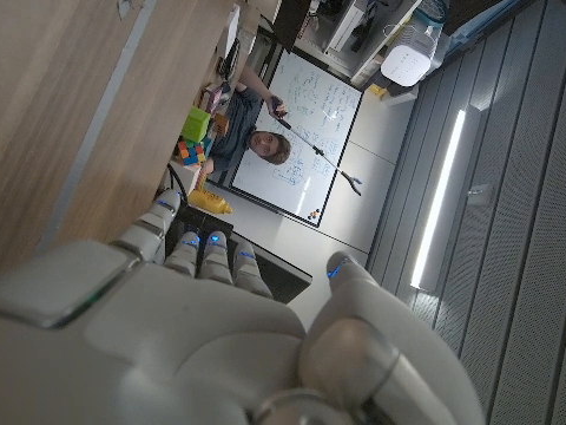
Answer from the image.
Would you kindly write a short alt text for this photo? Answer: A robotic hand reaches towards a person holding a grabber tool in a tilted view of a workspace.
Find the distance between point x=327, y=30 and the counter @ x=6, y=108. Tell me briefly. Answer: approx 2.50m
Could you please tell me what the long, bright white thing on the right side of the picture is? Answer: A ceiling strip light
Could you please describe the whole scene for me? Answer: The view is tilted sideways and shows an indoor workspace, with a pale robotic hand with small blue lights filling the foreground. Beyond it, a person holds up a long grabber tool in front of a board covered in blue handwriting. A wooden tabletop with colourful items along its edge is on the left, and a grey panelled ceiling with a bright strip light is on the right.
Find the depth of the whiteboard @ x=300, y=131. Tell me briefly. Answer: Close to 2.10m.
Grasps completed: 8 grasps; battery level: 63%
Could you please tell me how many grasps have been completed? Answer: 8 grasps have been completed.
